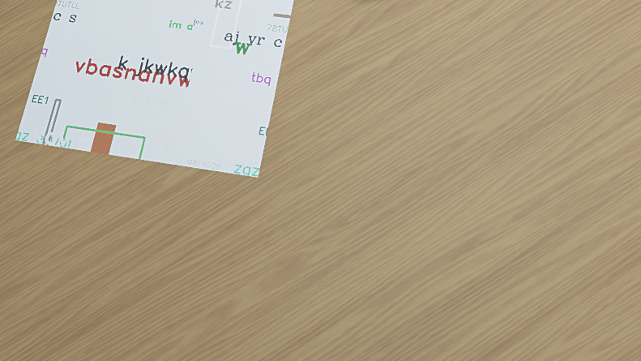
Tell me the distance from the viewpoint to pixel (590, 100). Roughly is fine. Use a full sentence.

The camera depth at pixel (590, 100) is 44 cm.

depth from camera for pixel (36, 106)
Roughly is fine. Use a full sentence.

The photo places pixel (36, 106) at a depth of 48 cm.

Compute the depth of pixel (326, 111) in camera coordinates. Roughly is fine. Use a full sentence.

From the lens, pixel (326, 111) is about 46 cm away.

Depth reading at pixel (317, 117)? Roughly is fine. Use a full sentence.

The distance between the lens and pixel (317, 117) is 46 cm.

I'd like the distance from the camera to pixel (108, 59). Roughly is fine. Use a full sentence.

Pixel (108, 59) has a depth from the camera of 48 cm.

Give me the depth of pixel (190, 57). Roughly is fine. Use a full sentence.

The estimated depth of pixel (190, 57) from the camera is 48 cm.

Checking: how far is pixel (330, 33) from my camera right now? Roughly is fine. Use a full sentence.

The depth of pixel (330, 33) is 47 cm.

